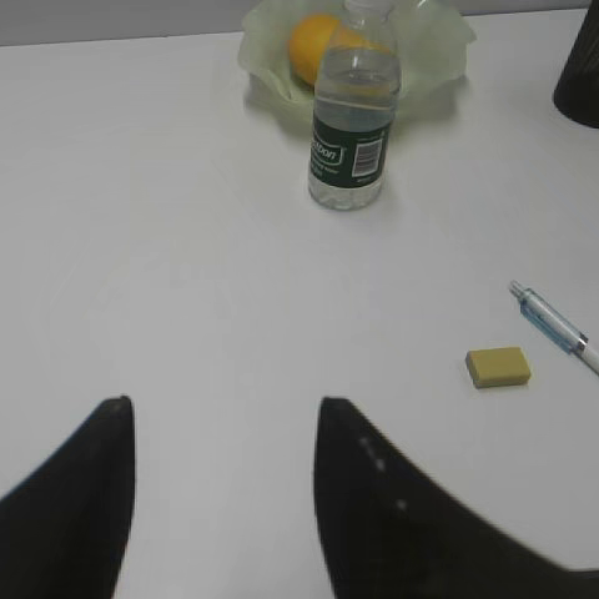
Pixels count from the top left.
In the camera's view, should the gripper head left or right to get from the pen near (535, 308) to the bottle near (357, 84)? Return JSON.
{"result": "left"}

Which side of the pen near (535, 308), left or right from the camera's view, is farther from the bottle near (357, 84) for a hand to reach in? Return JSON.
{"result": "right"}

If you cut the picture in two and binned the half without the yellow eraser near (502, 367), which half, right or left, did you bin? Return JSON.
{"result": "left"}

